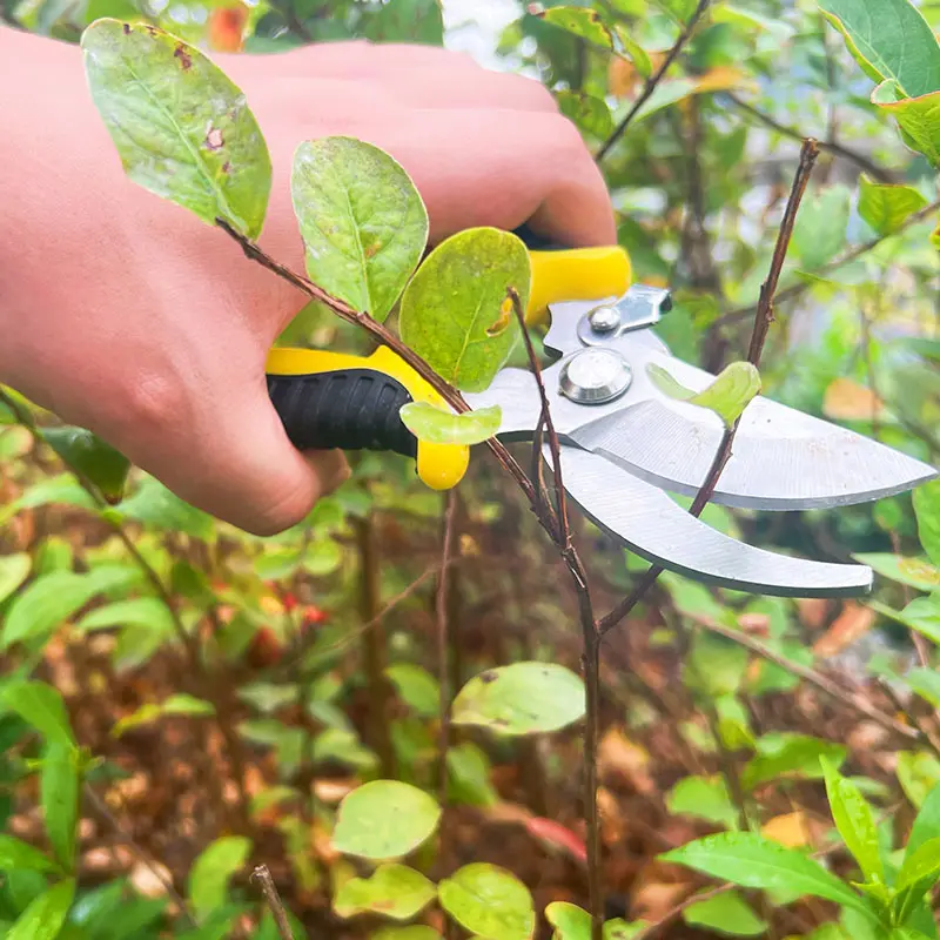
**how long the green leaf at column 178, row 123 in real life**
4.4 centimeters

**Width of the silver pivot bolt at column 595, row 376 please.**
1.8 centimeters

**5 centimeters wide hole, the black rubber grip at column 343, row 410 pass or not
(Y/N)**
Y

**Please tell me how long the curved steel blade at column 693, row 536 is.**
7.2 centimeters

